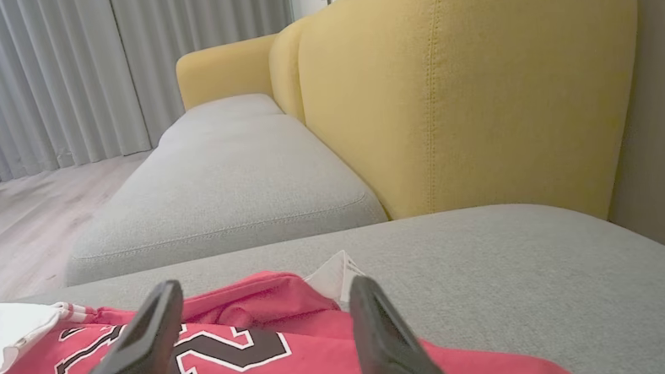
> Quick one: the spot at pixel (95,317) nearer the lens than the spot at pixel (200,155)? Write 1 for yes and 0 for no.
1
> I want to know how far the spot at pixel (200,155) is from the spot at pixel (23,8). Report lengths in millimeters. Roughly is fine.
3302 millimetres.
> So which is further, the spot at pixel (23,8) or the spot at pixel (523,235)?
The spot at pixel (23,8).
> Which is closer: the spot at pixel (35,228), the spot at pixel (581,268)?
The spot at pixel (581,268).
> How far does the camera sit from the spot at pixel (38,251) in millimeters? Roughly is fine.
1611 millimetres.
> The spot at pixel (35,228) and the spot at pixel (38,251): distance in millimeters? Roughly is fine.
415 millimetres.
